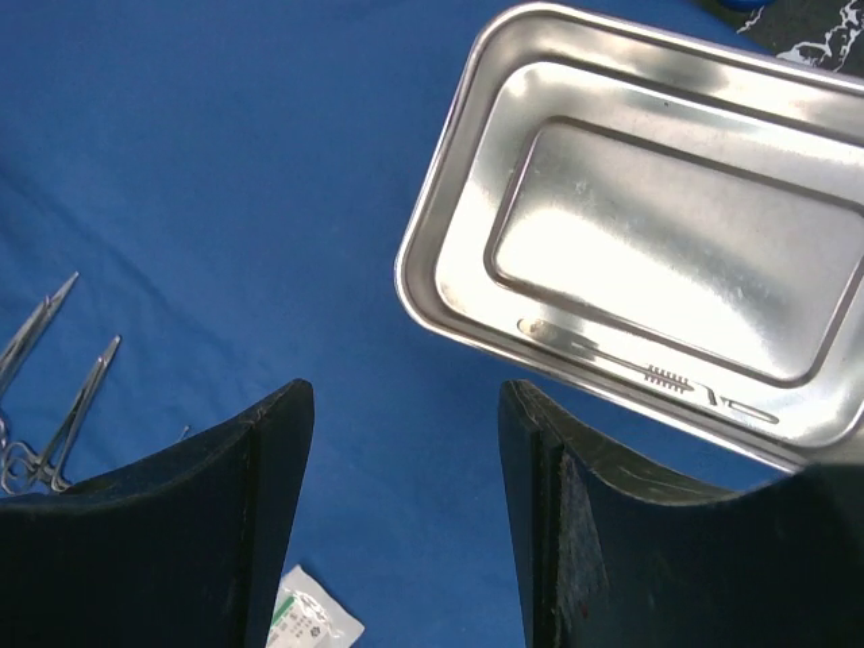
Question: How far the fingers are from the scissors at pixel (24, 466)?
A: 23.8 cm
B: 84.5 cm
C: 55.4 cm
D: 36.3 cm
Answer: D: 36.3 cm

Question: Depth to the blue cloth at pixel (211, 155), please.
A: 22.2 cm
B: 32.8 cm
Answer: B: 32.8 cm

Question: how much do we shift the wrist sideways to center the fingers on the blue cloth at pixel (211, 155)
A: right by 12.6 cm
B: left by 12.6 cm
Answer: B: left by 12.6 cm

